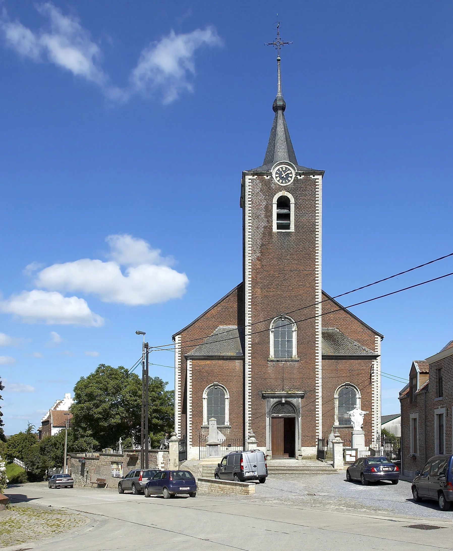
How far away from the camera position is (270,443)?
37.8 meters

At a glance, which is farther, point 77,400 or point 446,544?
point 77,400

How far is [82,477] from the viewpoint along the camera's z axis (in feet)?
161

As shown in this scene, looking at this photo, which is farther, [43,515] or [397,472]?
[397,472]

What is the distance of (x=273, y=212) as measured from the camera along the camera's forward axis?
132ft

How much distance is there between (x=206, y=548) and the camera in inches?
477

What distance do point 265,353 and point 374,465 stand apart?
13.7 m

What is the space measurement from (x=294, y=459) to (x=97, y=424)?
27.4 m

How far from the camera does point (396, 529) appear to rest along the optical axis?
14469mm

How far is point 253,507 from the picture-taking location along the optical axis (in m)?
20.0

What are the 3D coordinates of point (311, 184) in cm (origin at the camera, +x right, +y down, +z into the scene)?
(544, -585, 4081)

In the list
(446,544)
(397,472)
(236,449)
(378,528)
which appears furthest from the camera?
(236,449)

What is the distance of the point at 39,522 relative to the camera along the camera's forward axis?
17938 mm

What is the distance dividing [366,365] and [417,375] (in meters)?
11.0

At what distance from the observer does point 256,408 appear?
38156 millimetres

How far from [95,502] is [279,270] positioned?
18.5m

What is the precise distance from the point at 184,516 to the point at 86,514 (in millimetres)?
4556

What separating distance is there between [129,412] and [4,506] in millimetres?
39204

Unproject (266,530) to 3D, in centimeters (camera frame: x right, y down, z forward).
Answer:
(91, 580, 1445)

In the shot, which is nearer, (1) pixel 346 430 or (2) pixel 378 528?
(2) pixel 378 528

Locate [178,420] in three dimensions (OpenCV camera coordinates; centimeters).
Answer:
(-308, 923, 4041)

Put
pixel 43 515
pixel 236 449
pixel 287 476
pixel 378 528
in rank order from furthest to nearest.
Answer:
pixel 236 449
pixel 287 476
pixel 43 515
pixel 378 528

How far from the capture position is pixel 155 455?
35.3 m
